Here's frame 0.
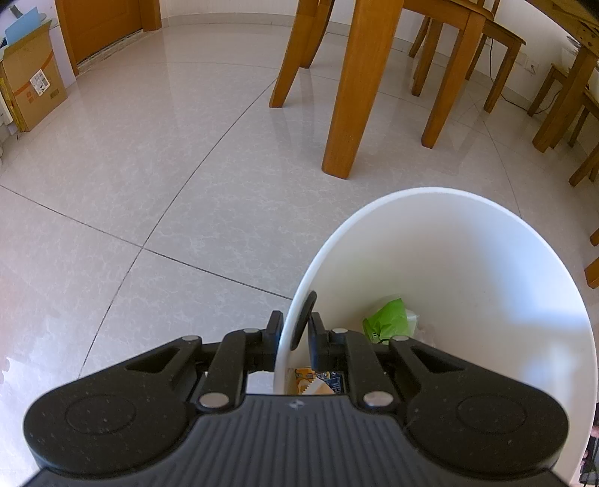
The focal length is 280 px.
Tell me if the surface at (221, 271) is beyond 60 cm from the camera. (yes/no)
No.

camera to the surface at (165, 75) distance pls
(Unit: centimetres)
In camera coordinates, the surface at (165, 75) has a depth of 75.4 cm.

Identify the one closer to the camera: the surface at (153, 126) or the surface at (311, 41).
Comparing the surface at (153, 126) with the surface at (311, 41), the nearer to the camera is the surface at (153, 126).

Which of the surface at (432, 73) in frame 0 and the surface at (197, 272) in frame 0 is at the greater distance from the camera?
Seen from the camera, of the surface at (432, 73) in frame 0 and the surface at (197, 272) in frame 0 the further one is the surface at (432, 73) in frame 0.

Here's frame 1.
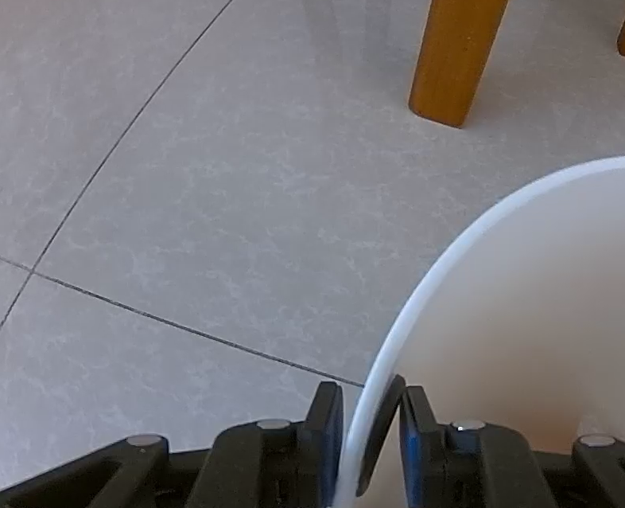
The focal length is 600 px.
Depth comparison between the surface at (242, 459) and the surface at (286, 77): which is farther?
Comparing how far the surface at (242, 459) and the surface at (286, 77) are from the camera, the farther is the surface at (286, 77).

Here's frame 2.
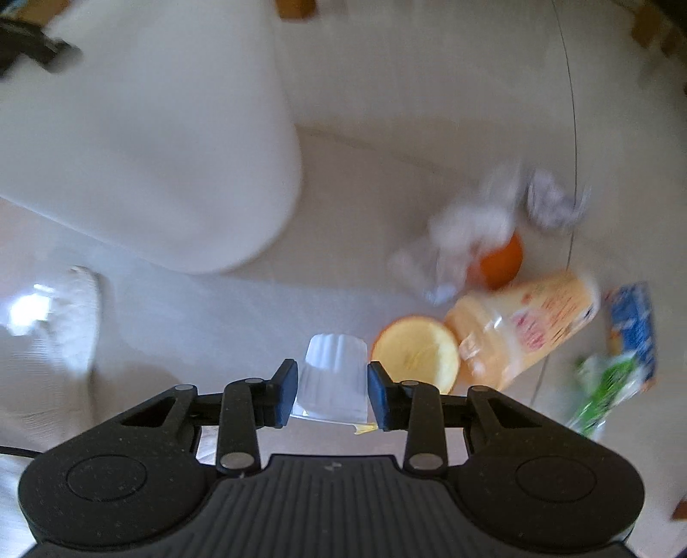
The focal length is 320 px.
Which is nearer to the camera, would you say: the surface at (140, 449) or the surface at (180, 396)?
Of the surface at (140, 449) and the surface at (180, 396), the one in front from the camera's view is the surface at (140, 449).

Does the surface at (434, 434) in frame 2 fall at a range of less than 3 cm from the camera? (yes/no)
No.

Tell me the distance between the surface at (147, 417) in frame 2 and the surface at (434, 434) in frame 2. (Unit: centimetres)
The surface at (434, 434) in frame 2 lies at a distance from the surface at (147, 417) in frame 2 of about 7.8 cm.

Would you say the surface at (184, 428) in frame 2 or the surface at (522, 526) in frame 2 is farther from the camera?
Comparing the surface at (522, 526) in frame 2 and the surface at (184, 428) in frame 2, the more distant object is the surface at (184, 428) in frame 2.

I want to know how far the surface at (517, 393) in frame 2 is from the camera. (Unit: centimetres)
By my estimate, the surface at (517, 393) in frame 2 is 28.8 cm from the camera.

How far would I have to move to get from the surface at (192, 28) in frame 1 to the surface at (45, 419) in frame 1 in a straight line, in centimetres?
Going straight from the surface at (192, 28) in frame 1 to the surface at (45, 419) in frame 1 covers 43.1 cm.

